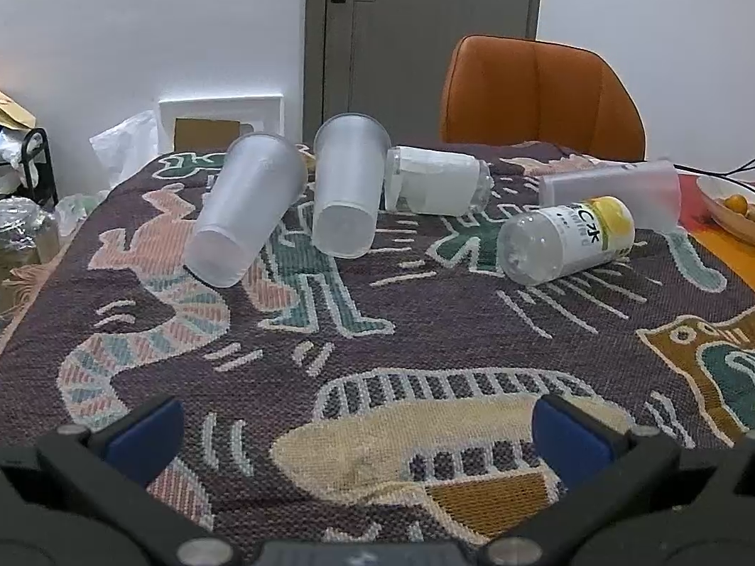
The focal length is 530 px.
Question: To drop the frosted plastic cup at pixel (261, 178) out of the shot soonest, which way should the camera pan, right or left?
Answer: right

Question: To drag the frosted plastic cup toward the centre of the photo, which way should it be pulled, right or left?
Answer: right

